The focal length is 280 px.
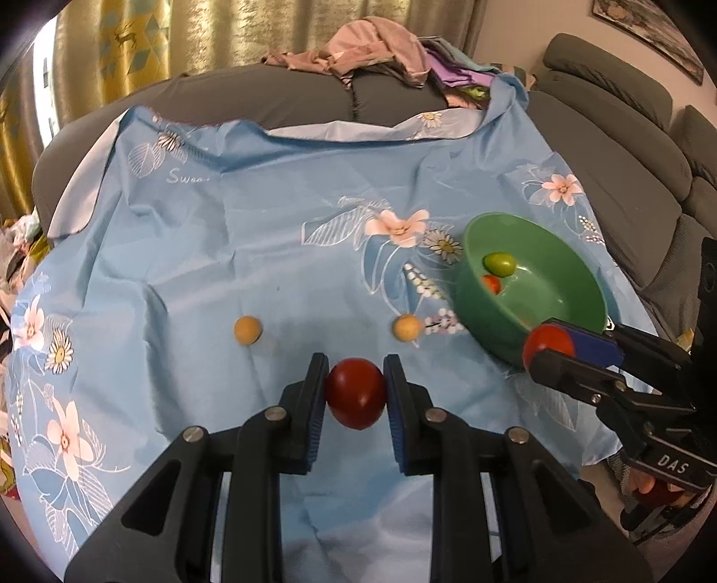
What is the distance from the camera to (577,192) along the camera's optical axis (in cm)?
49.8

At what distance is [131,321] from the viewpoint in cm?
20.5

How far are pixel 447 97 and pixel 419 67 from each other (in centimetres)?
15.1

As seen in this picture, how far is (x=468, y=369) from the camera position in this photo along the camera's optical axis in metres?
0.23

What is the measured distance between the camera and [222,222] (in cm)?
32.6

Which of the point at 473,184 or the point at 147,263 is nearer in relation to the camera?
the point at 147,263

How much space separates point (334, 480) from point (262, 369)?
116mm

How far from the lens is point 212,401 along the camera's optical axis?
0.662 ft

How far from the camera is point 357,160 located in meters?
0.50

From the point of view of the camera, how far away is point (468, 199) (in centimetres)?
47.9

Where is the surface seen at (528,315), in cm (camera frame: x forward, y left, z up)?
(30.5, -21.7, -2.8)

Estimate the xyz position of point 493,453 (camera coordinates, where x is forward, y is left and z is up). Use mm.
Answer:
(63, -39, -46)

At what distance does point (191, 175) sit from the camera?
41.5 cm

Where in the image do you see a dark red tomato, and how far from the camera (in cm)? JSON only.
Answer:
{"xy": [356, 393], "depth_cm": 10.1}

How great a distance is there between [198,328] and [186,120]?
0.39m

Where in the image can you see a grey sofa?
(628, 148)

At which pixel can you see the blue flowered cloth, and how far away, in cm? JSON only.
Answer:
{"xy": [268, 250], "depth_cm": 29.6}

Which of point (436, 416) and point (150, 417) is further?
point (150, 417)

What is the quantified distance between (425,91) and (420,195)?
0.40 metres

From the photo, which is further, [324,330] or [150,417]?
[324,330]
